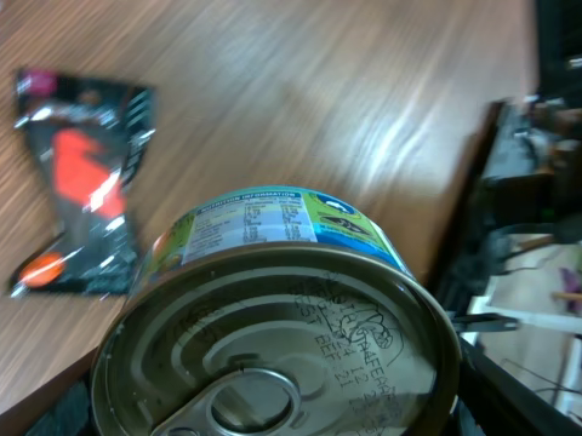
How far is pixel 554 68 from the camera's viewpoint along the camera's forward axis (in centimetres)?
21.8

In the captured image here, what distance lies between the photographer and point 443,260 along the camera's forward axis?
42.3cm

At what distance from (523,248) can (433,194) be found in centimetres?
13.1

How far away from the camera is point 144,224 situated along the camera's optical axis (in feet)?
0.89

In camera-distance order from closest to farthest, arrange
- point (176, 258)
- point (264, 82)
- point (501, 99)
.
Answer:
point (176, 258), point (264, 82), point (501, 99)

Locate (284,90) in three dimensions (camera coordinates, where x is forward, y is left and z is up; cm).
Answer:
(33.5, 0.6, 10.9)

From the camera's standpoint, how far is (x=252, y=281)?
0.07 meters

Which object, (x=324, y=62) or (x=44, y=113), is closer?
(x=44, y=113)

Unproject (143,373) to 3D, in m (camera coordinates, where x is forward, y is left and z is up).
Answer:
(0.075, 0.028, -0.030)

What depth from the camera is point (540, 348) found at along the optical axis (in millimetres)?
1839

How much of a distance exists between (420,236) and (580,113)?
0.572ft

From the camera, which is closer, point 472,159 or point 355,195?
point 355,195

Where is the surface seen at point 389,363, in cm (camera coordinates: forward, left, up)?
(7.8, -2.0, -2.9)

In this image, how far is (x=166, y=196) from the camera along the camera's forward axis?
0.918 feet

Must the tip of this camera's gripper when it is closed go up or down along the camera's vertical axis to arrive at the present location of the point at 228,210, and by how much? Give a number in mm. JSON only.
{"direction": "up", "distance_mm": 36}

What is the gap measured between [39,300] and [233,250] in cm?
22.6

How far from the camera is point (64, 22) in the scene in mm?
249

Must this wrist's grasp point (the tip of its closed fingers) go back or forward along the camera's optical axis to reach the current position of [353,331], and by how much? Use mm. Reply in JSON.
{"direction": "back", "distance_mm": 19}

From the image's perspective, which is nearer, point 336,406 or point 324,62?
point 336,406

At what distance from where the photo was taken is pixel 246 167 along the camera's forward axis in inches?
12.35

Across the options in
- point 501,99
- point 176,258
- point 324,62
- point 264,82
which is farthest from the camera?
point 501,99

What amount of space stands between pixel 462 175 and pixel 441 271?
4.82 inches

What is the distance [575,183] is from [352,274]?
0.35 meters

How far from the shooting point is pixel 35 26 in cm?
24.1

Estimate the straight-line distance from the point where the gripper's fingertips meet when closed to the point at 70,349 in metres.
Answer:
0.21

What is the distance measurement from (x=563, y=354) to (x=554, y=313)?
19.8 centimetres

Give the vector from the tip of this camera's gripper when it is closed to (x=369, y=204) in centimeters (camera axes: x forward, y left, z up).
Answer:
(28.5, -7.8, 4.7)
